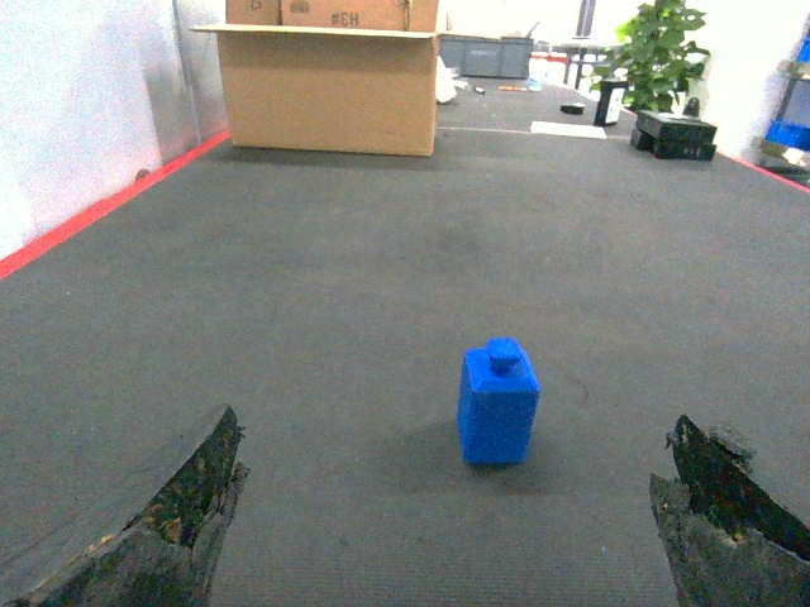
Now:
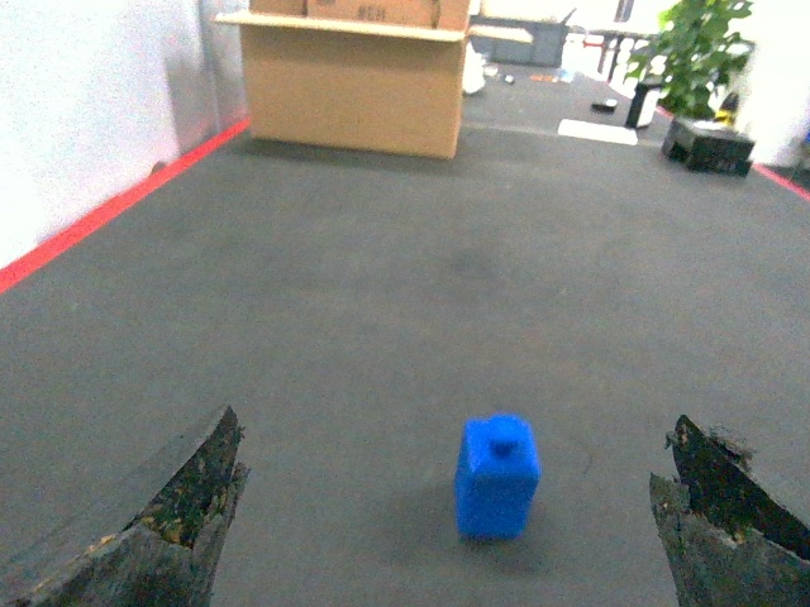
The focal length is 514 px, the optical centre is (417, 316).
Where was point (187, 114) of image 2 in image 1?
[168, 123]
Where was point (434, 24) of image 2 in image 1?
[405, 28]
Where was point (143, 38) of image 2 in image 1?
[122, 47]
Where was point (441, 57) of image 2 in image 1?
[413, 58]
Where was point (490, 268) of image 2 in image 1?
[475, 244]
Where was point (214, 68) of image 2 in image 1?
[193, 83]
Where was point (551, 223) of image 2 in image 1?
[530, 205]
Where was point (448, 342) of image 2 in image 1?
[440, 306]
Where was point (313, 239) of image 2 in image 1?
[300, 228]
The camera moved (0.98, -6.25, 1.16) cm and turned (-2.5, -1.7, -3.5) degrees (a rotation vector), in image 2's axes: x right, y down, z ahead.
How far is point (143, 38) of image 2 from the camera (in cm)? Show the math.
Match in image 1: (122, 47)
Lens distortion: small
Without the rotation = (122, 47) rotated by (2.5, 1.7, 3.5) degrees = (153, 5)
Disparity in y = 5 - 38 = -33 px
Pixels from centre = 5 - 316 = -311 px
Depth = (focal length * move down - pixels from centre * move ahead) / disparity = (514 * (-6.25) - (-311) * 1.16) / (-33) = (-3212.5 - (-360.76)) / (-33) = -2851.74 / (-33) = 86.4 cm
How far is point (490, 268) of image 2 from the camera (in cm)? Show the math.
Match in image 1: (475, 244)
Lens distortion: small
Without the rotation = (475, 244) rotated by (2.5, 1.7, 3.5) degrees = (496, 225)
Disparity in y = 225 - 268 = -43 px
Pixels from centre = 225 - 316 = -91 px
Depth = (focal length * move down - pixels from centre * move ahead) / disparity = (514 * (-6.25) - (-91) * 1.16) / (-43) = (-3212.5 - (-105.56)) / (-43) = -3106.94 / (-43) = 72.3 cm
